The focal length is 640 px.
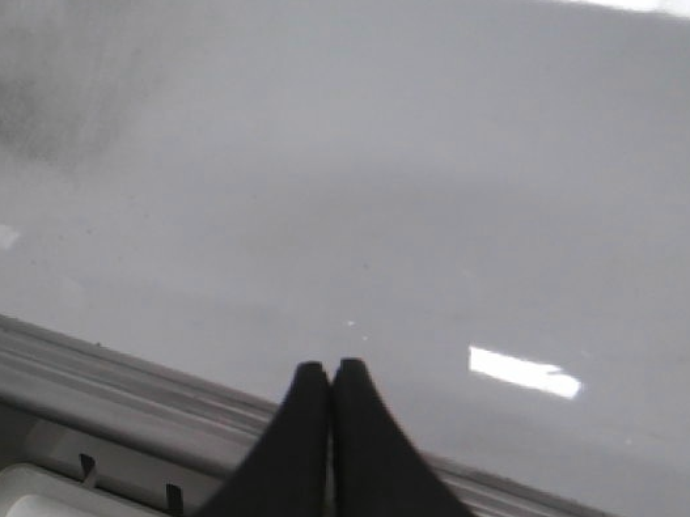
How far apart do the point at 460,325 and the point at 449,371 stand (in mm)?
12

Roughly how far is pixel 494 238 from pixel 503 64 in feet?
0.148

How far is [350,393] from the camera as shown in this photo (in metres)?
0.099

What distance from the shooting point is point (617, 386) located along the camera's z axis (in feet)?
0.531

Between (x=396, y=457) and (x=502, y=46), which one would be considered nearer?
(x=396, y=457)

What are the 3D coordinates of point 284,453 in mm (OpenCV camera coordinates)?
(-8, 25, 83)

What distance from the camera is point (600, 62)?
0.161 meters

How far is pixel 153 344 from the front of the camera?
17.1 centimetres

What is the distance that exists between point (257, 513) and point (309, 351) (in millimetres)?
101

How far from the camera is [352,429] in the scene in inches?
3.49

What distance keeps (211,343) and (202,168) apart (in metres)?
0.048

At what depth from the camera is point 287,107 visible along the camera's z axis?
172 millimetres

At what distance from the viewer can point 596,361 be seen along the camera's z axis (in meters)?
0.163

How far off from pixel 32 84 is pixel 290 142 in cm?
7.7

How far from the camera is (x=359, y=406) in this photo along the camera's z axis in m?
0.095

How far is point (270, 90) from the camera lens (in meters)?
0.173

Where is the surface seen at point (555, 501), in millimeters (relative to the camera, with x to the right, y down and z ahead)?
(50, 58, 158)

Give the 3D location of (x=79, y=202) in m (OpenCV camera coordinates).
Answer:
(-0.075, -0.016, 0.179)

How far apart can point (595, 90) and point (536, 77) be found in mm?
15

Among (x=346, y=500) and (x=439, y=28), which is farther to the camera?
(x=439, y=28)

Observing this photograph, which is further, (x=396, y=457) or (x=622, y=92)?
(x=622, y=92)
